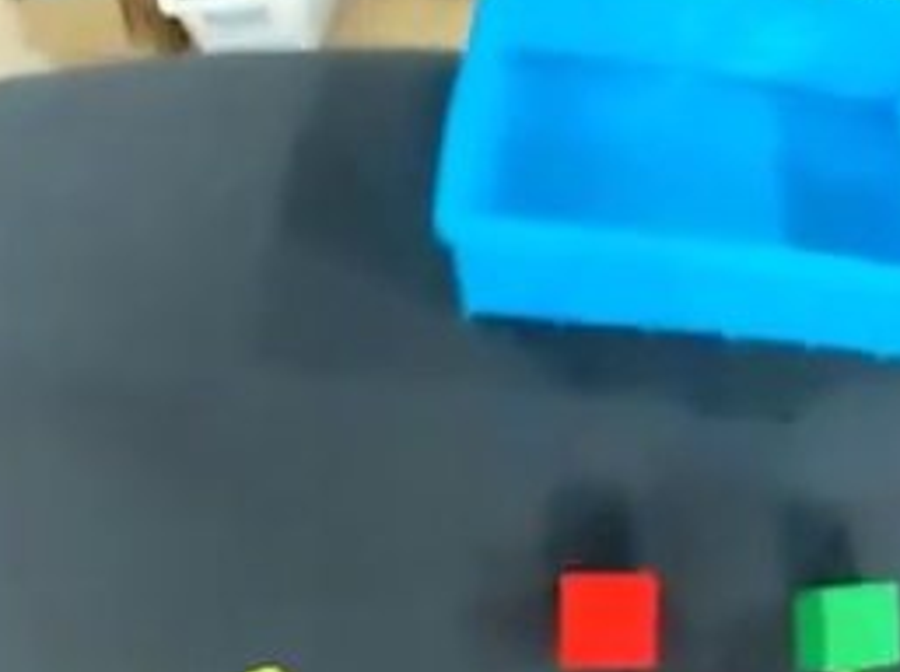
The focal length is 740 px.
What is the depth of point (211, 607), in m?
0.248
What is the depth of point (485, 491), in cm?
27.1
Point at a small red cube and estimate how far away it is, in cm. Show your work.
Pixel: (607, 614)
Edges: (555, 623), (656, 623)
Span in the image = 656 - 555 = 101 px
Physical span ≈ 3.3 cm
Distance = focal length * physical span / span in the image = 740 * 3.3 / 101 = 24.2 cm
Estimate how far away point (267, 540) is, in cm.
25.8
